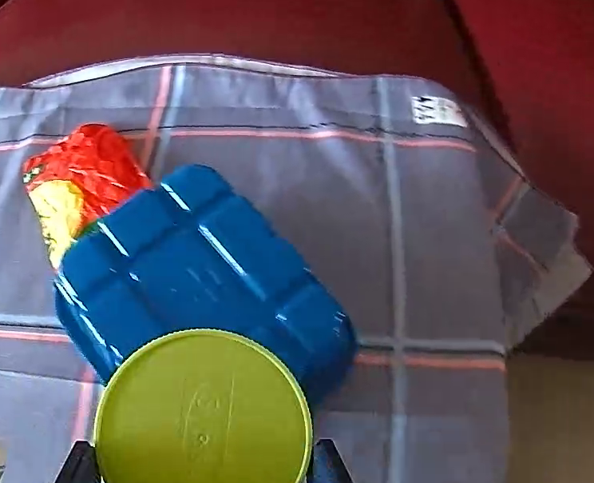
Operator: What's the distance to the round lime-green lid at (205, 433) from the camera position? No need to be exact.
Robot: 11 cm
Operator: Can you tell me whether pixel (74, 371) or the blue plastic tray at (205, 270) is closer to the camera?
Robot: The blue plastic tray at (205, 270)
Operator: What's the distance between the round lime-green lid at (205, 433) and the blue plastic tray at (205, 270)? No need to be exact.
Robot: 11 cm
Operator: Has pixel (460, 437) got more than 30 cm of space between it and the camera?
Robot: No
Operator: What's the range from the camera to pixel (509, 231)? No need to be exact.
Robot: 41 cm
